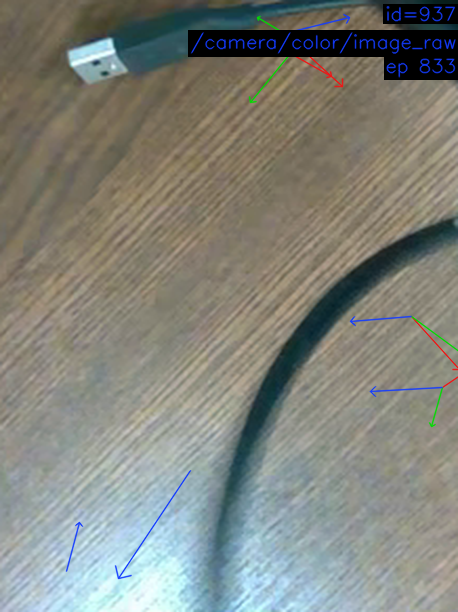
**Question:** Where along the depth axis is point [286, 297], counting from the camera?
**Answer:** 20.3 cm

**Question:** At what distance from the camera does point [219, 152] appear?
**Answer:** 19.1 cm

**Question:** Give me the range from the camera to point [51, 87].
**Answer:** 18.5 cm

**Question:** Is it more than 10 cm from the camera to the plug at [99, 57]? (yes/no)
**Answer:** yes

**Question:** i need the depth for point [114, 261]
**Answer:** 20.0 cm

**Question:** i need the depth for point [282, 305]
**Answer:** 20.4 cm

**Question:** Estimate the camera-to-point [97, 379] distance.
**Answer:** 21.0 cm

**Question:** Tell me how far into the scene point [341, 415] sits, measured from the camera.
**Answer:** 21.5 cm

